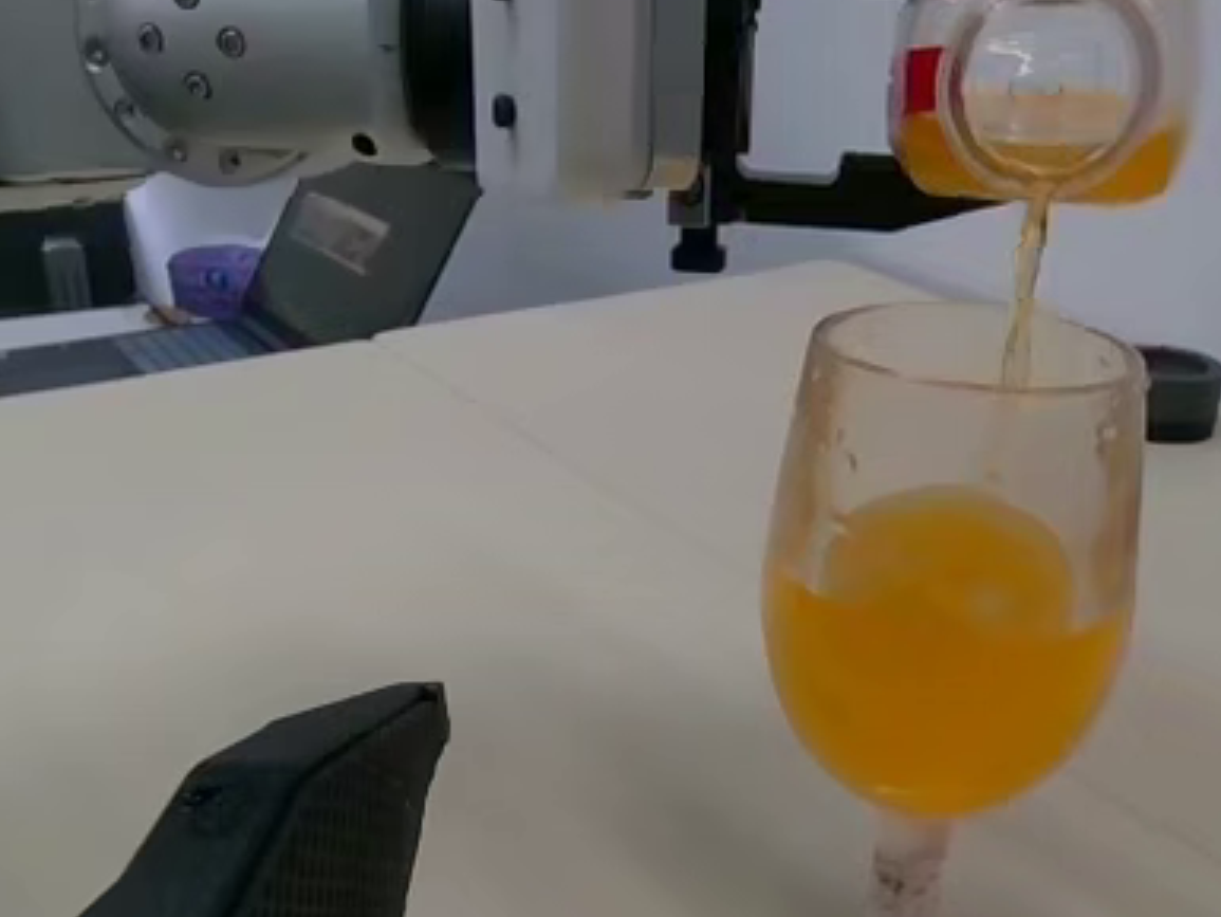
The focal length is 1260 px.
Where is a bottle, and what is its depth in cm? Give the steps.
Location: (997, 103)
Edges: (894, 72), (1195, 87)
Apparent span = √((1195 − 894)² + (87 − 72)²) = 301 px
True span ≈ 5.6 cm
Depth = focal length × true span / apparent span = 1260 × 5.6 / 301 = 23.4 cm
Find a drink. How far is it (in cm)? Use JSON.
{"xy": [940, 667], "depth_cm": 22.0}
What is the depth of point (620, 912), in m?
0.340
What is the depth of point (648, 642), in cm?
46.6
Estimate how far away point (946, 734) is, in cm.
22.8
